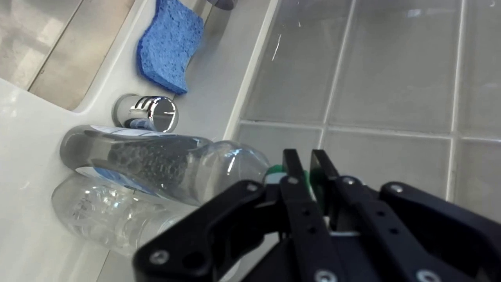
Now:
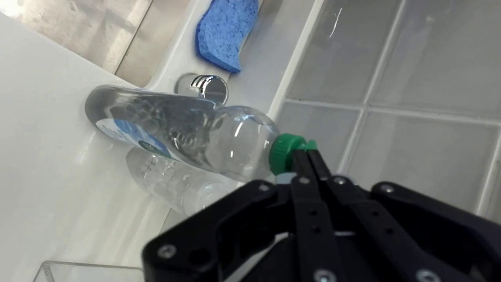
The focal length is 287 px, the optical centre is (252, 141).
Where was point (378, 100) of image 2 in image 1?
[337, 119]
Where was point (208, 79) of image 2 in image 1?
[156, 100]
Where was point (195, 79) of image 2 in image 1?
[139, 101]
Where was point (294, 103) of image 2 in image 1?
[250, 125]
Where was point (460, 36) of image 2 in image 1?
[401, 61]
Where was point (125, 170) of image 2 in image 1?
[49, 212]
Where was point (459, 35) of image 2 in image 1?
[400, 60]
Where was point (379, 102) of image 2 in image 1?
[337, 121]
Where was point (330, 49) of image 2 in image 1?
[283, 71]
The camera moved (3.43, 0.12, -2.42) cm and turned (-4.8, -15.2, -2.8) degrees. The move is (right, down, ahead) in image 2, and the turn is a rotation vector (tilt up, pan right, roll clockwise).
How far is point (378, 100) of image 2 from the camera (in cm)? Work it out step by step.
Same point in image 1: (337, 119)
Lens distortion: small
Without the rotation = (337, 119) rotated by (4.8, 15.2, 2.8) degrees = (433, 97)
Disparity in x = 433 − 378 = 55 px
Pixels from centre = 433 − 252 = 181 px
Depth = (focal length × move right − pixels from centre × move ahead) ÷ disparity = (287 × 3.43 − 181 × (-2.42)) ÷ 55 = (984.41 − (-438.02)) ÷ 55 = 1422.43 ÷ 55 = 25.9 cm
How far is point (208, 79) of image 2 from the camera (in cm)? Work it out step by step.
Same point in image 1: (156, 100)
Lens distortion: small
Without the rotation = (156, 100) rotated by (4.8, 15.2, 2.8) degrees = (237, 75)
Disparity in x = 237 − 208 = 29 px
Pixels from centre = 237 − 252 = -15 px
Depth = (focal length × move right − pixels from centre × move ahead) ÷ disparity = (287 × 3.43 − (-15) × (-2.42)) ÷ 29 = (984.41 − 36.3) ÷ 29 = 948.11 ÷ 29 = 32.7 cm
